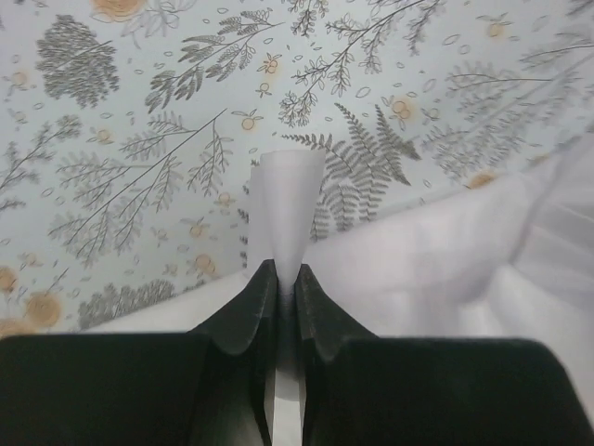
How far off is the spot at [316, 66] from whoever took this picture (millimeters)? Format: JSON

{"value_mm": 250}

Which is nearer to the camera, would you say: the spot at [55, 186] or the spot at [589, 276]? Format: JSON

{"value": "spot at [589, 276]"}

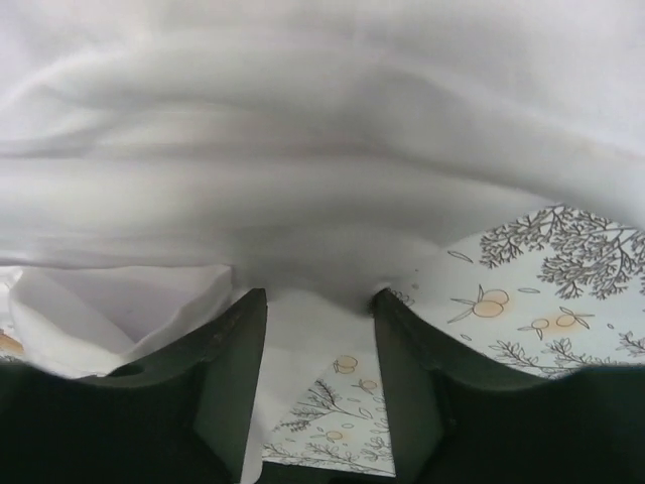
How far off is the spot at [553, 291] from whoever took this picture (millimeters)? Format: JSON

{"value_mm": 141}

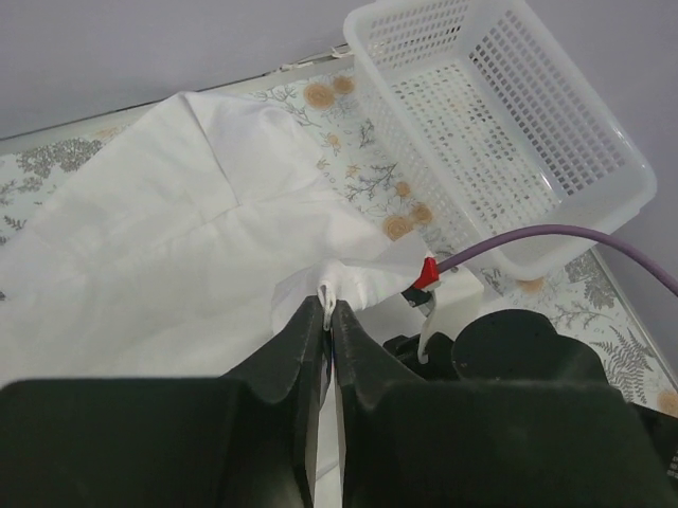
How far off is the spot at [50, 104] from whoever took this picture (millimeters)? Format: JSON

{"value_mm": 421}

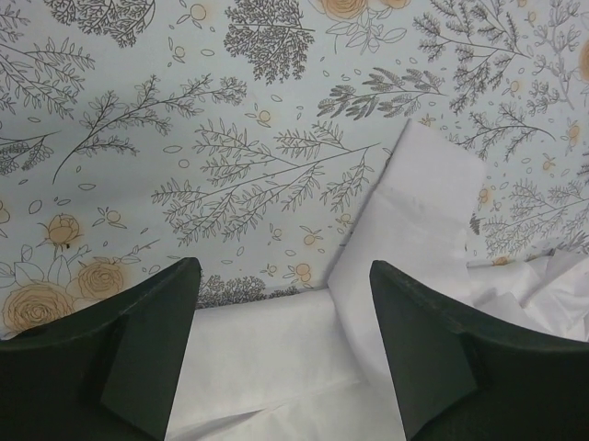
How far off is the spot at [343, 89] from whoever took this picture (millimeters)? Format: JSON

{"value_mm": 255}

